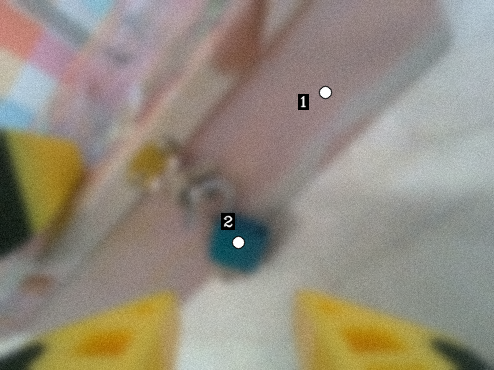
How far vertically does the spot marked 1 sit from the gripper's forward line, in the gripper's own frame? Nudge it 48 millimeters up.
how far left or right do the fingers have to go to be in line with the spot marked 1 Close to 37 millimeters to the right.
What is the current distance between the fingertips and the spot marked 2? Around 52 millimeters, I'd say.
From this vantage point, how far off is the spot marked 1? Roughly 131 millimeters from the viewpoint.
